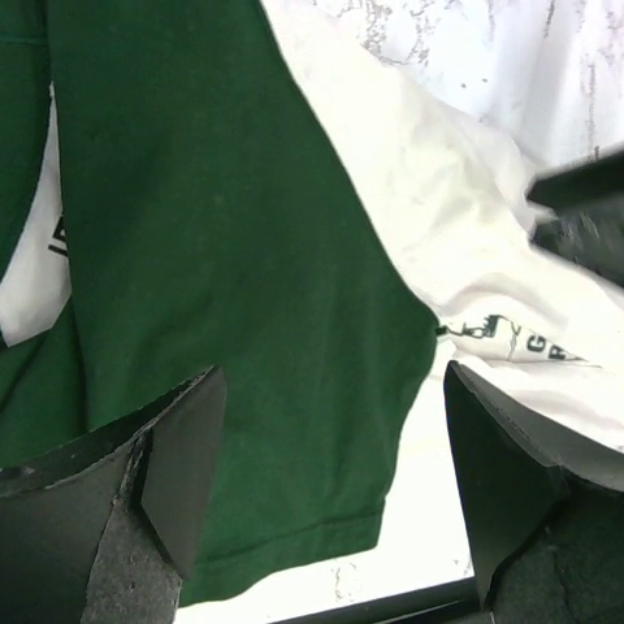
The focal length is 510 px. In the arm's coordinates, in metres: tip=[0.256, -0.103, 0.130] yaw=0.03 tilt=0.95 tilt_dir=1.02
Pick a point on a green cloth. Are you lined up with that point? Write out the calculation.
Green cloth: pixel (224, 247)
Where the gripper would land if lowered straight down: (189, 330)
Offset right in the image ~ 0.018 m
Offset up in the image ~ 0.037 m
Image right, in the arm's axes = (cos(yaw), sin(yaw)) = (cos(0.03), sin(0.03)) = (1.000, 0.030)
Image up, in the arm's axes = (-sin(yaw), cos(yaw)) = (-0.030, 1.000)
Move = offset right * image right + offset up * image up = 0.018 * (1.000, 0.030) + 0.037 * (-0.030, 1.000) = (0.017, 0.038) m
Target = tip + move = (0.256, -0.103) + (0.017, 0.038) = (0.273, -0.065) m
Length of the move = sqrt(0.017**2 + 0.038**2) = 0.042 m
Lined up (within 0.02 m)? 0.042 >= 0.02, so no
